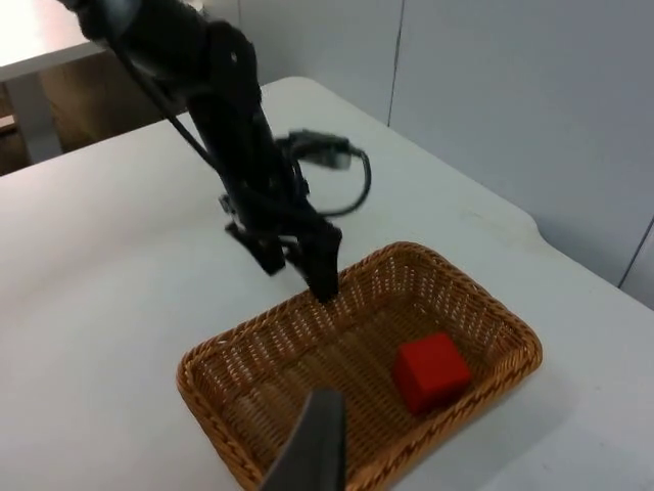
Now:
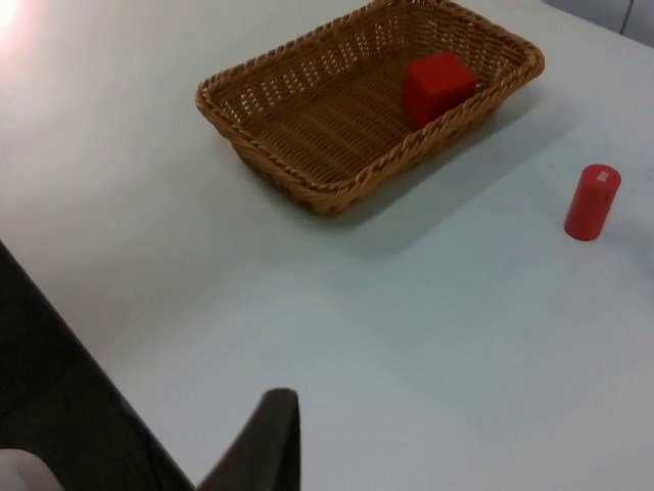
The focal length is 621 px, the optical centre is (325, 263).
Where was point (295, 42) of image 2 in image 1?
[288, 304]
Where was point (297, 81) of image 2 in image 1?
[287, 339]
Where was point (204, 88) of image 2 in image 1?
[188, 363]
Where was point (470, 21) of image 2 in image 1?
[468, 291]
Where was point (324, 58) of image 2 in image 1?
[317, 314]
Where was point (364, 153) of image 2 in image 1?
[350, 436]
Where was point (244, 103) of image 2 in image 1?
[229, 367]
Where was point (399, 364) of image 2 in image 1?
out of view
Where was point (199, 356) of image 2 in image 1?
out of view
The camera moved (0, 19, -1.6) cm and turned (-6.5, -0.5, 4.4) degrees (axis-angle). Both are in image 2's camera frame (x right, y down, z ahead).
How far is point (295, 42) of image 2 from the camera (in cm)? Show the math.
In image 1: (288, 304)
Lens distortion: small
With the camera's turn undone = (288, 304) rotated by (6.5, 0.5, -4.4) degrees = (294, 236)
Parallax in y = 236 - 42 = 194 px
Pixels from centre = 236 - 263 = -27 px
Depth = (focal length * move down - pixels from centre * move ahead) / parallax = (621 * 19 - (-27) * (-1.6)) / 194 = (11799 - 43.2) / 194 = 11755.8 / 194 = 60.6 cm
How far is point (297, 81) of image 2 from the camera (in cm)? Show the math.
In image 1: (287, 339)
Lens distortion: small
With the camera's turn undone = (287, 339) rotated by (6.5, 0.5, -4.4) degrees = (296, 271)
Parallax in y = 271 - 81 = 190 px
Pixels from centre = 271 - 263 = 8 px
Depth = (focal length * move down - pixels from centre * move ahead) / parallax = (621 * 19 - 8 * (-1.6)) / 190 = (11799 - (-12.8)) / 190 = 11811.8 / 190 = 62.2 cm
